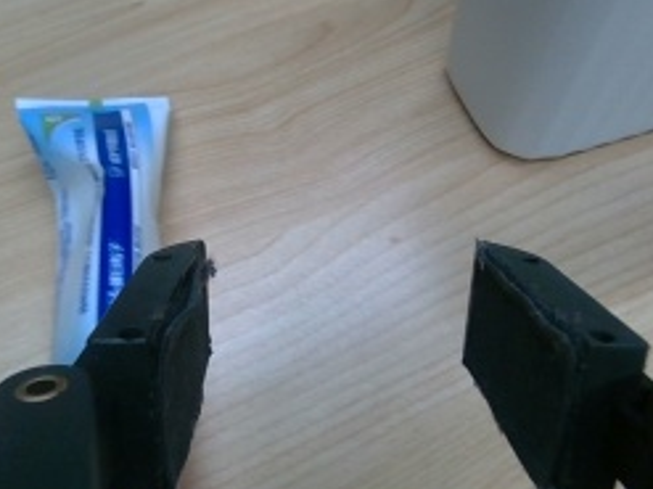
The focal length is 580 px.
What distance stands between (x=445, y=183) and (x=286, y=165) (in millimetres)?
62

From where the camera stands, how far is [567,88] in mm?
188

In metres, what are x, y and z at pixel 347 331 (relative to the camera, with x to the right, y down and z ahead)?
(0.007, 0.030, 0.196)

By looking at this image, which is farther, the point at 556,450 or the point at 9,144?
the point at 9,144

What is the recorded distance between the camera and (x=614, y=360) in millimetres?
72

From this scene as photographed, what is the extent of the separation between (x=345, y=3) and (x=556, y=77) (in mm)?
127

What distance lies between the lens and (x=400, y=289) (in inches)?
8.03

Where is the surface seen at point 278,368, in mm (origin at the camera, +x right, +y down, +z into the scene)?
(-16, 41, 190)

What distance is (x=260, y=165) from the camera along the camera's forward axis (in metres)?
0.231

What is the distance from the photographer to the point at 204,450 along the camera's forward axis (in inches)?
6.97

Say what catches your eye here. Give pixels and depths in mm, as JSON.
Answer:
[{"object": "toothpaste tube", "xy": [101, 202], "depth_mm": 184}]

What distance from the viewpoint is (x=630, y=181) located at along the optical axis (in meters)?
0.225

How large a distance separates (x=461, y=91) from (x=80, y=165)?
0.489ft

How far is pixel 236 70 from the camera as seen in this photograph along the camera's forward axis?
0.840ft

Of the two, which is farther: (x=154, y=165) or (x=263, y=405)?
(x=154, y=165)

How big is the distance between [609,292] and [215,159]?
15.4cm

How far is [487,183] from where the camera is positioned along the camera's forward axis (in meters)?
0.226

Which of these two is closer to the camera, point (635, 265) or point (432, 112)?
point (635, 265)
